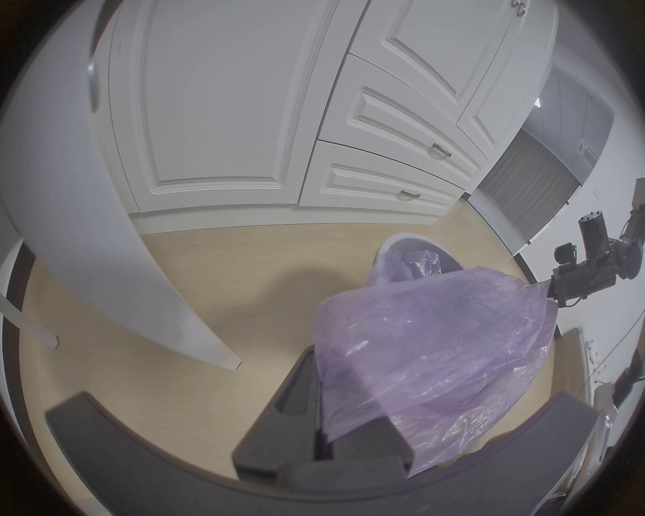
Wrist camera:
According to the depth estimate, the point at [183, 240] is 37.5 cm from the camera.
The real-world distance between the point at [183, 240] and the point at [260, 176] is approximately 26.1 cm.
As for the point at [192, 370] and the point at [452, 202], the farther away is the point at [452, 202].
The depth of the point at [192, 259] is 35.8 cm.
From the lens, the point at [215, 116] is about 21.8 cm away.
